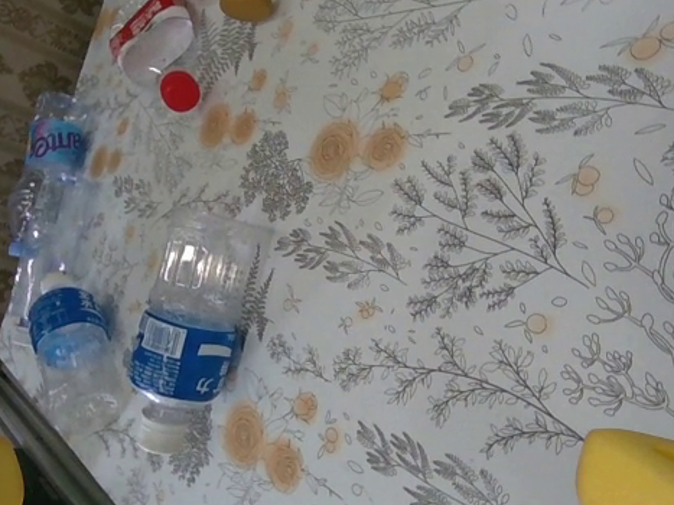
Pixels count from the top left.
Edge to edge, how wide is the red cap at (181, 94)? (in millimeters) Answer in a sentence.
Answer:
From the image, the width of the red cap at (181, 94) is estimated at 32 millimeters.
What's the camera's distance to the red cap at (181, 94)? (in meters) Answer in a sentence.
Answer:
The red cap at (181, 94) lies at roughly 0.472 meters from the camera.
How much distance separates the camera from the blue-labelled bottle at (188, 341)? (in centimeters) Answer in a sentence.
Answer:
In camera coordinates, the blue-labelled bottle at (188, 341) has a depth of 34.9 centimeters.
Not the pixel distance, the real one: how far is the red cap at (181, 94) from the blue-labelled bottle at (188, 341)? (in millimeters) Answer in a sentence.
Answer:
In the real scene, the red cap at (181, 94) and the blue-labelled bottle at (188, 341) are separated by 225 millimeters, point to point.
